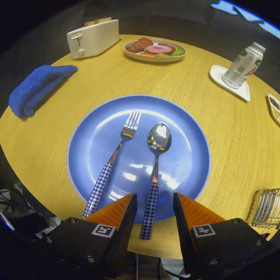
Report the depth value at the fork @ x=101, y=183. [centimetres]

14.6 centimetres

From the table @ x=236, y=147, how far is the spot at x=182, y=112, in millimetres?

139 millimetres

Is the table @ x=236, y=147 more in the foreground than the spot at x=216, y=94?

yep

